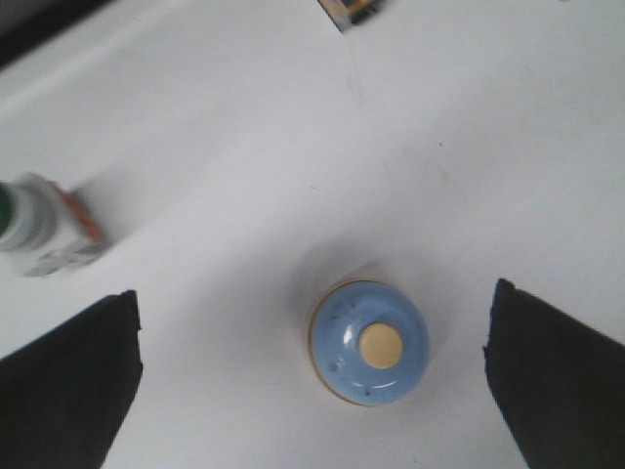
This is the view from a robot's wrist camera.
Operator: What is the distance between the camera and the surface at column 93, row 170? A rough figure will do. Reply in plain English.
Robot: Along the camera's viewing axis, the surface at column 93, row 170 is 24 cm out.
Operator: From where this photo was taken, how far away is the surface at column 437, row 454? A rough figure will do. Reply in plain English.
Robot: In camera coordinates, the surface at column 437, row 454 has a depth of 24 cm.
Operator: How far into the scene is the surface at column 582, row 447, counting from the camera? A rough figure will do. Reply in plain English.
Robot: The surface at column 582, row 447 sits 8 cm from the camera.
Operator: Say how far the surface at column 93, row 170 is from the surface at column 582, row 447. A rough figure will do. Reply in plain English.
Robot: The distance from the surface at column 93, row 170 to the surface at column 582, row 447 is 23 cm.
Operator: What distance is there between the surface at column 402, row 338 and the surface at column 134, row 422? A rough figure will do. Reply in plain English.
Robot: The real-world distance between the surface at column 402, row 338 and the surface at column 134, row 422 is approximately 13 cm.
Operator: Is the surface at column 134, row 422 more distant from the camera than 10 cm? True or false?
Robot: true
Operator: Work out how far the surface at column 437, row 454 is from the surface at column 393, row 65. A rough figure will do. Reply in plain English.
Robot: In the real scene, the surface at column 437, row 454 and the surface at column 393, row 65 are separated by 21 cm, point to point.
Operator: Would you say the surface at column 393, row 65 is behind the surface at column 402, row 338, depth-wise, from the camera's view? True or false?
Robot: true
